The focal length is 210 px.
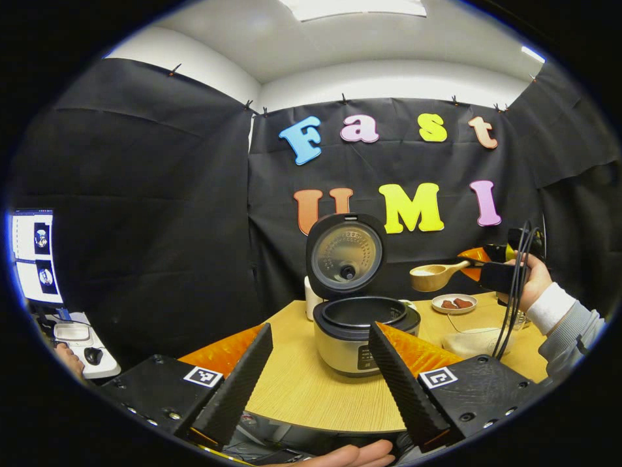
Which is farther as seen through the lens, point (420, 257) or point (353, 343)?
point (420, 257)

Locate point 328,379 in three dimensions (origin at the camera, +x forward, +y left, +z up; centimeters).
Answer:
(34.3, -2.9, -35.7)

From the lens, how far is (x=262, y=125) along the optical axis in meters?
1.189

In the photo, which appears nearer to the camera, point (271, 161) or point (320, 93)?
point (271, 161)

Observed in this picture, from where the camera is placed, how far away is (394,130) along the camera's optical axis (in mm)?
1017

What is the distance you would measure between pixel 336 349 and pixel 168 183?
0.908 m

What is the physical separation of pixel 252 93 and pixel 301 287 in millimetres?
2145

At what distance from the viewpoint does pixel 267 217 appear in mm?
1129

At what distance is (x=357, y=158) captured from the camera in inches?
42.77

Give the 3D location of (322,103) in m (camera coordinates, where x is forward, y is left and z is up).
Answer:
(1.114, -0.051, 0.965)

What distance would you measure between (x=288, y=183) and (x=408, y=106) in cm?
96.2

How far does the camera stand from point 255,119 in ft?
3.888

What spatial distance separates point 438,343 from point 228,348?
57.3 centimetres

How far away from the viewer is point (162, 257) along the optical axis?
27.40 inches

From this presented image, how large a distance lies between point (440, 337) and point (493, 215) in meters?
0.876

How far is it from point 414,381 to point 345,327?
0.331 metres

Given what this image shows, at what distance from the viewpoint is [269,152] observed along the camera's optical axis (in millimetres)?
1175

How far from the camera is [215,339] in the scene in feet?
2.760

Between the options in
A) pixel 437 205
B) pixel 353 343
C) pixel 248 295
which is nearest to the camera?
pixel 353 343

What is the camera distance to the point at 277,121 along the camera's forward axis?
1173 mm

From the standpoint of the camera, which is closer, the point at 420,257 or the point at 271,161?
the point at 420,257

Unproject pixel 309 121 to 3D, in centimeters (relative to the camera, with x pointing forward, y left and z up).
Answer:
(112.5, 2.3, 79.4)

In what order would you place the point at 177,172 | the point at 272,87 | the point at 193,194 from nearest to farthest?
the point at 177,172 → the point at 193,194 → the point at 272,87
